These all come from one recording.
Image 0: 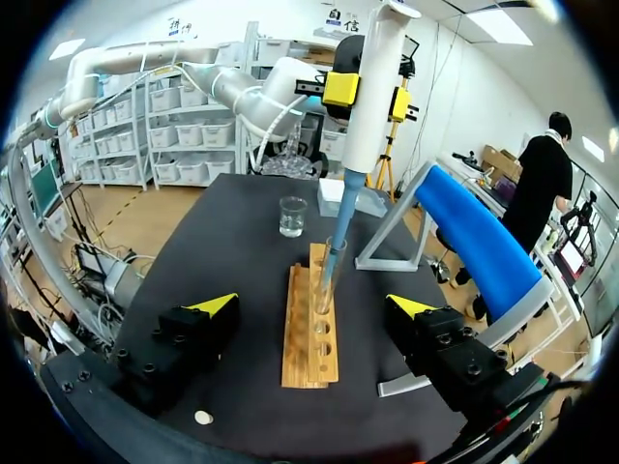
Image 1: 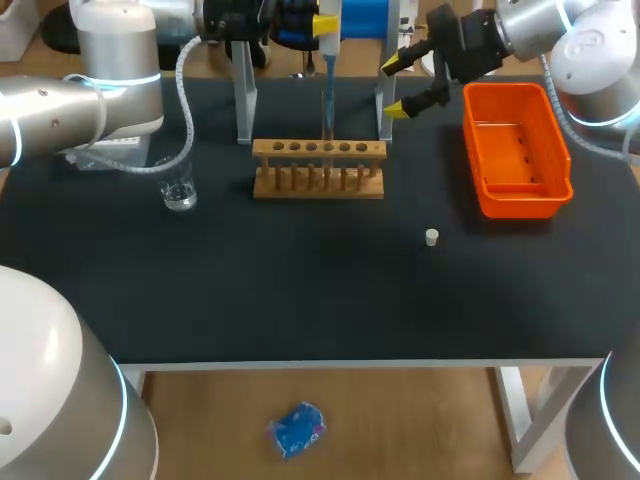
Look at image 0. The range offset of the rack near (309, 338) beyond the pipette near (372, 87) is 5.0 inches.
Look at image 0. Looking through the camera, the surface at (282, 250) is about 18.4 inches away.
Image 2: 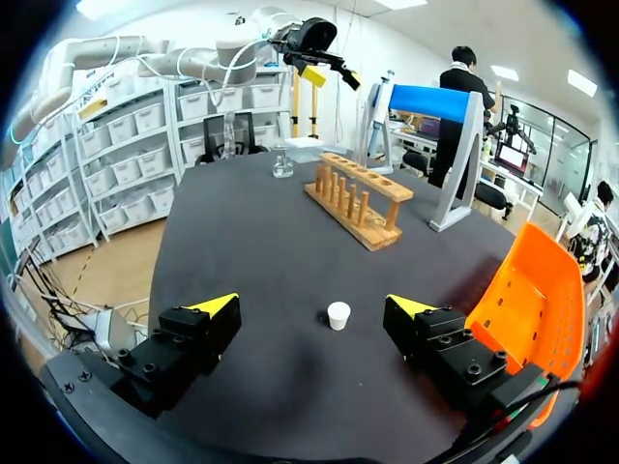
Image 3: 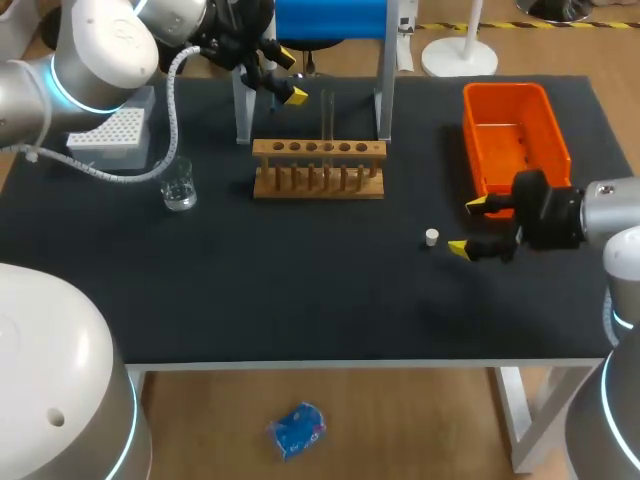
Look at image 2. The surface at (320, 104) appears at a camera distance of 92.1 inches.
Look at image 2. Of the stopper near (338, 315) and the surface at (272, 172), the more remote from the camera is the surface at (272, 172).
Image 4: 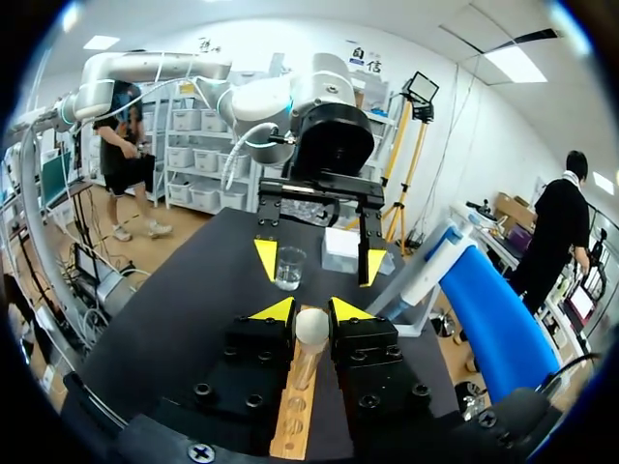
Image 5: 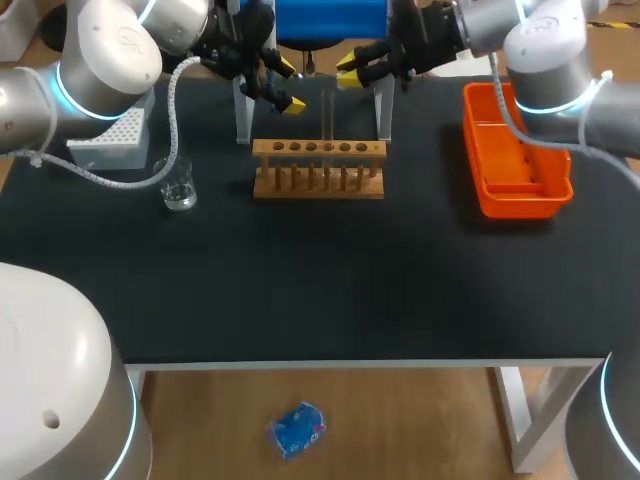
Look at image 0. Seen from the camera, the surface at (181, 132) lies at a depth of 61.9 inches.
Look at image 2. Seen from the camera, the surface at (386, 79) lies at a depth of 14.1 inches.
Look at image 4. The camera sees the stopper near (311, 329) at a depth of 3.4 inches.
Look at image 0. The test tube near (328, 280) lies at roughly 8.8 inches from the camera.
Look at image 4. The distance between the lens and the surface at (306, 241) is 25.9 inches.
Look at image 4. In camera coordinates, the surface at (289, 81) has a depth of 10.9 inches.
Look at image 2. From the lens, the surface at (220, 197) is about 17.5 inches away.
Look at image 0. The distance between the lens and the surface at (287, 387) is 8.8 inches.
